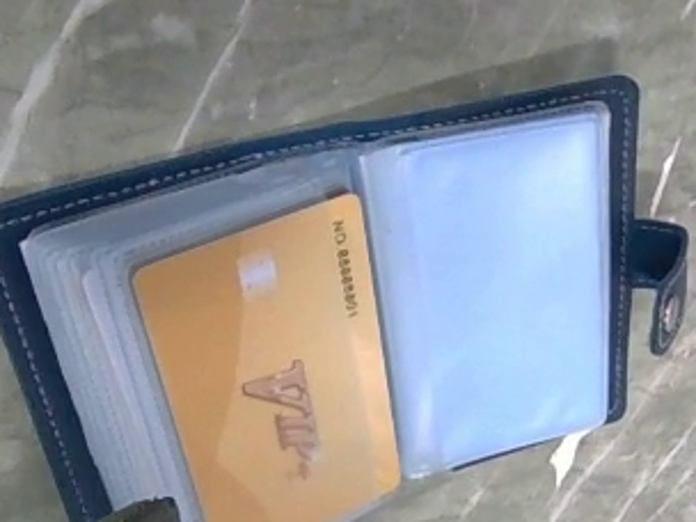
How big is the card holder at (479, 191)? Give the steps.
Actual span ≈ 15.3 cm
Edges: (35, 419), (632, 217)
Apparent span = √((632 − 35)² + (419 − 217)²) = 630 px
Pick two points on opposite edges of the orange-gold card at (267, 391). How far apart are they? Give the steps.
Actual span ≈ 5.3 cm
Edges: (175, 420), (383, 356)
Apparent span = √((383 − 175)² + (420 − 356)²) = 218 px
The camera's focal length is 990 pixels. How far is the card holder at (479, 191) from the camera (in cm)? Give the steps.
Depth = focal length × actual span ÷ apparent span = 990 × 15.3 ÷ 630 = 24.0 cm
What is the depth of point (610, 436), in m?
0.33
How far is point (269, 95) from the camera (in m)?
0.22
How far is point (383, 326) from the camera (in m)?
0.24
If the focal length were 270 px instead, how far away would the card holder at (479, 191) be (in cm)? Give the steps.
Depth = focal length × actual span ÷ apparent span = 270 × 15.3 ÷ 630 = 6.6 cm
